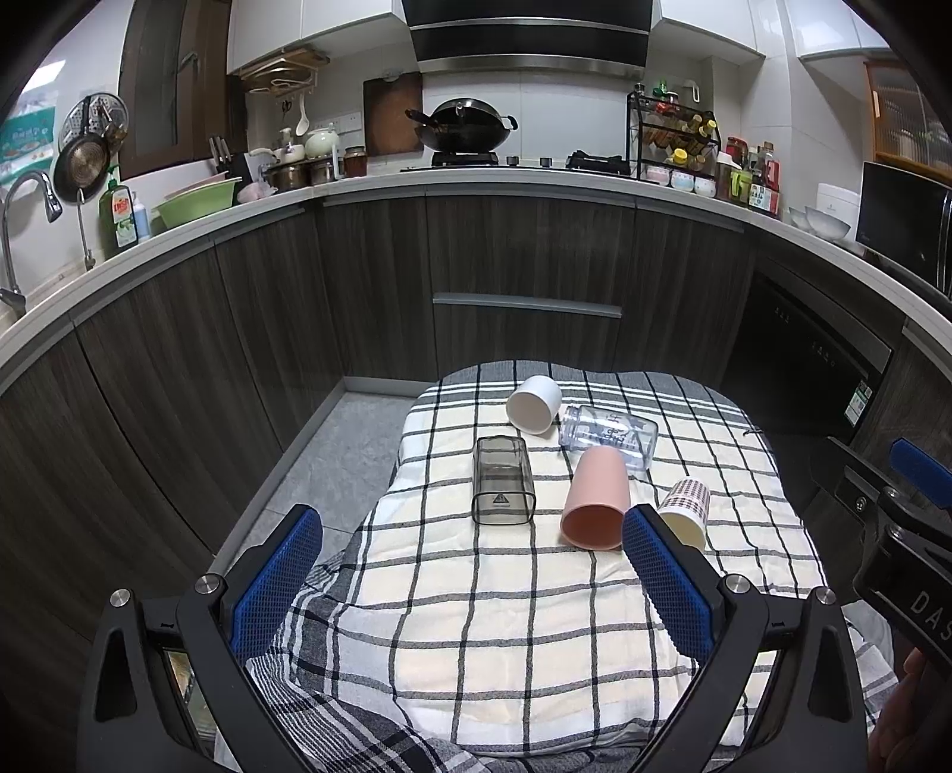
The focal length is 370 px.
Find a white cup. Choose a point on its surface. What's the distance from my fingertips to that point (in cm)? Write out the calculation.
Where the fingertips would meet: pixel (472, 499), depth ≈ 13.1 cm
White cup: pixel (534, 405), depth ≈ 49.6 cm
Ahead = object depth − fingertip depth = 49.6 − 13.1 = 36.5 cm
Right of the fingertips ≈ 8.5 cm
Down from the fingertips ≈ -3.3 cm
Distance = √(ahead² + right² + down²) = √(36.5² + 8.5² + (-3.3)²) = 37.6 cm
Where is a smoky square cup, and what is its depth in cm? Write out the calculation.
Location: (501, 488)
Edges: (472, 480), (532, 480)
Apparent span = 532 − 472 = 60 px
Actual span ≈ 7.6 cm
Distance from the camera = focal length × actual span / apparent span = 370 × 7.6 / 60 = 46.9 cm
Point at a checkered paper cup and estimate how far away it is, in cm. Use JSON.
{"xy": [688, 512], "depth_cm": 31.3}
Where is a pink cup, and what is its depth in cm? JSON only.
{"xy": [595, 506], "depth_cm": 33.5}
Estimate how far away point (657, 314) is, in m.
1.023
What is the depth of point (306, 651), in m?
0.237
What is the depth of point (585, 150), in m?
1.201
